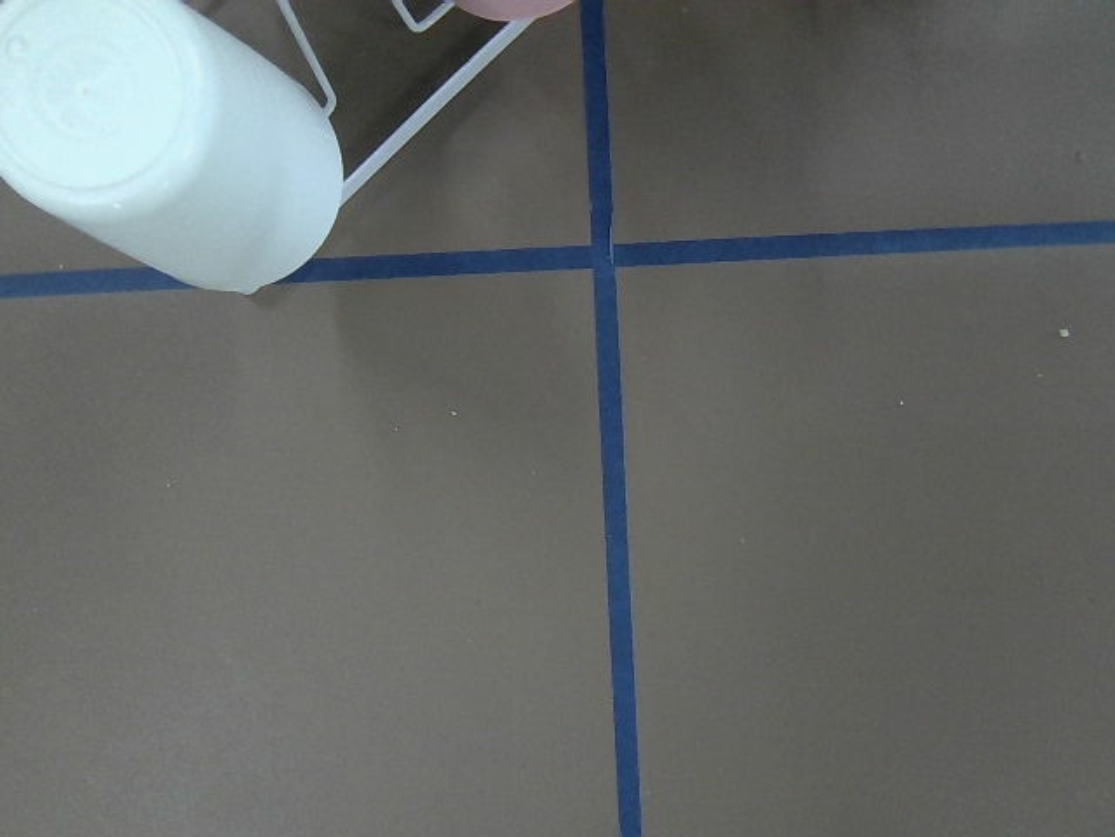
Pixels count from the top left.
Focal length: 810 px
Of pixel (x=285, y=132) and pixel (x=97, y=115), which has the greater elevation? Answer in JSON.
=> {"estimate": "pixel (x=97, y=115)"}
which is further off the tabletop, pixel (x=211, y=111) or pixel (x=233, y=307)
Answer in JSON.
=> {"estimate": "pixel (x=211, y=111)"}
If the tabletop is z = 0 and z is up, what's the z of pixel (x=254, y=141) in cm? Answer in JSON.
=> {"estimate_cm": 13.9}
